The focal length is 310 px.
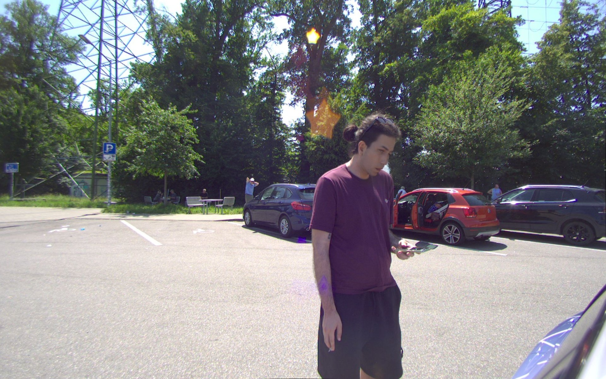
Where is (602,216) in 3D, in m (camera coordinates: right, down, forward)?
(7.85, 0.75, 8.10)

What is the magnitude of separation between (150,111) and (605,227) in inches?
778

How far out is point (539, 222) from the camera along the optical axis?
9.10 m

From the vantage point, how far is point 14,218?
13334 mm

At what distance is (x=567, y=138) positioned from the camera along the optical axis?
1933cm

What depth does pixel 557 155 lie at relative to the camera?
23043 mm

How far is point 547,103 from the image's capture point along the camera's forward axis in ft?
69.0

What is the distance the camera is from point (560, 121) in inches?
825

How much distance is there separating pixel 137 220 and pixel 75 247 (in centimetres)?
604

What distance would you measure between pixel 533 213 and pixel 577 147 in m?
15.2

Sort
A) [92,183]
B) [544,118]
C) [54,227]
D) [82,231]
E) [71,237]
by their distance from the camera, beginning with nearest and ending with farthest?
[71,237] → [82,231] → [54,227] → [544,118] → [92,183]

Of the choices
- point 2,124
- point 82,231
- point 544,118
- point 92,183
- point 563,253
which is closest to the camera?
point 563,253

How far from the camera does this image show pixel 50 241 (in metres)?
8.31

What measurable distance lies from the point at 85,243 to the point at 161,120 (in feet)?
36.8

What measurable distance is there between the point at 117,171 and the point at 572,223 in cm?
3242

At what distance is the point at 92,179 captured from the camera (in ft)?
106

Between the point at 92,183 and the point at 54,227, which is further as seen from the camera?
the point at 92,183

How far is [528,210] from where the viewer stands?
932 centimetres

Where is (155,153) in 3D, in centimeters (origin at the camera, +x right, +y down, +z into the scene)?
(-775, -168, 1694)

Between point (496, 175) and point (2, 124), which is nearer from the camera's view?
point (496, 175)

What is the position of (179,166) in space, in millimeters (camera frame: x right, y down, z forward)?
(-6932, -1075, 18167)

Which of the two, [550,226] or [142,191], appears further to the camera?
[142,191]

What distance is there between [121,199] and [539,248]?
3332cm
